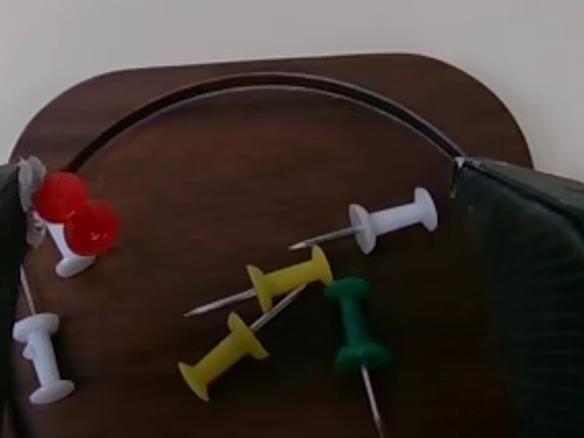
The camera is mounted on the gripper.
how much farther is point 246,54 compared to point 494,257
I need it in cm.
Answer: The extra depth of point 246,54 over point 494,257 is 6.4 cm.
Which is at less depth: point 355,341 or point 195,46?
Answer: In this photo, of point 355,341 and point 195,46, the one closer to the camera is point 355,341.
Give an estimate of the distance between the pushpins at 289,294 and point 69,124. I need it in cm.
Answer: The pushpins at 289,294 and point 69,124 sit about 5.2 cm from each other.
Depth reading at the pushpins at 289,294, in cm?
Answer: In this image, the depth of the pushpins at 289,294 is roughly 13.5 cm.
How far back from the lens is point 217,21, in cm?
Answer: The depth at point 217,21 is 17.1 cm.
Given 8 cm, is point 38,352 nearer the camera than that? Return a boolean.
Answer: false
